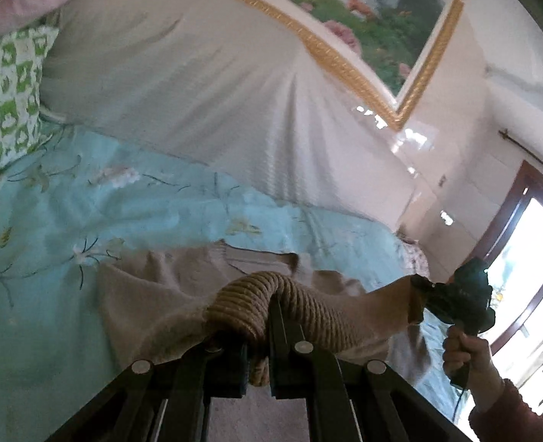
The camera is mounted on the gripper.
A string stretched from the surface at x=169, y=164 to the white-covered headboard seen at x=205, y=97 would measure 14.6 centimeters.
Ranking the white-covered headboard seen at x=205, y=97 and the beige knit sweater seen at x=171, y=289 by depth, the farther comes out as the white-covered headboard.
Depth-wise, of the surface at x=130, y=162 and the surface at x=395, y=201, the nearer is the surface at x=130, y=162.
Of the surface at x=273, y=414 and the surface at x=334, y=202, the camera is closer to the surface at x=273, y=414.
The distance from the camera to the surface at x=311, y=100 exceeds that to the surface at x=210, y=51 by 16.7 centimeters.
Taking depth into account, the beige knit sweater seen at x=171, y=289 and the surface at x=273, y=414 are 16.3 centimeters apart.
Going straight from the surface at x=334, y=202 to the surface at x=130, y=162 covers 57.0 centimeters.
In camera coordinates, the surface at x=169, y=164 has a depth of 40.2 centimeters.
